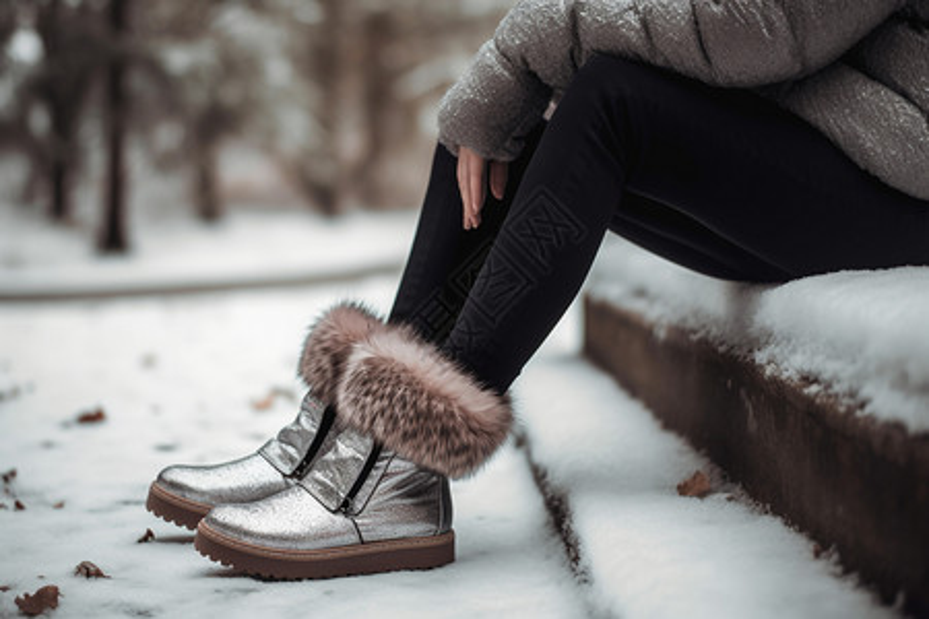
**Measure longest side of the metallic glitter boot @ (372, 471).**
0.30 m

**hmm, the boot sole @ (327, 556) or the fur trim on boot @ (420, 403), which one is actually larger**
the boot sole

**How much is the distance from the boot sole @ (327, 556) to the metallic glitter boot @ (372, 471)?**
0.10 m

**Estimate depth: the metallic glitter boot @ (372, 471).**
1.40 m

**Estimate the distance from the camera to the fur trim on boot @ (420, 403).**
1.35 m

